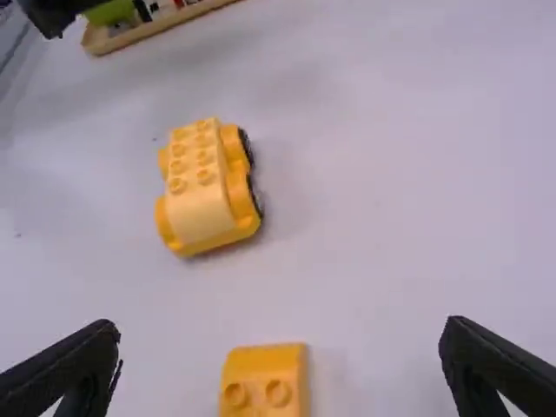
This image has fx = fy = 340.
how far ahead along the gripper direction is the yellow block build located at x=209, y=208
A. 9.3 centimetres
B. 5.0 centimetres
A.
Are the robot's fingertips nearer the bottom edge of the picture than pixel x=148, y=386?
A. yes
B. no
B.
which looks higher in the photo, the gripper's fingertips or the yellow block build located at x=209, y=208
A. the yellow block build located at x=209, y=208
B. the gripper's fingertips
A.
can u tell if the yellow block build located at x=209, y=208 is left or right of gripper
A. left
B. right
A.
